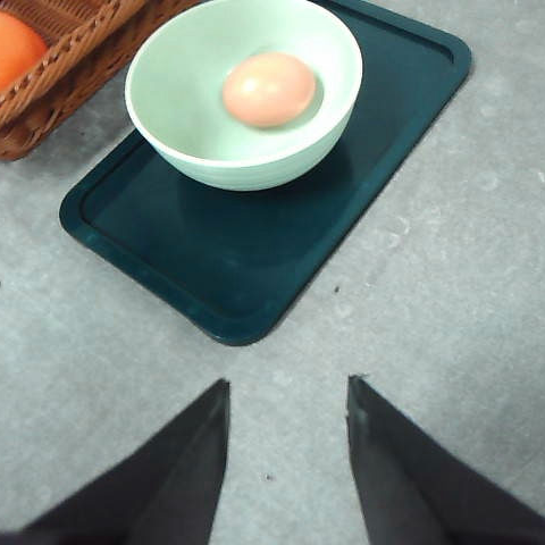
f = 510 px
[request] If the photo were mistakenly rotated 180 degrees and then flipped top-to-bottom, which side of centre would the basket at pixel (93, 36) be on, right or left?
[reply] Right
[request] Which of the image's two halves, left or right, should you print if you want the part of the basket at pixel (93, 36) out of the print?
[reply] Right
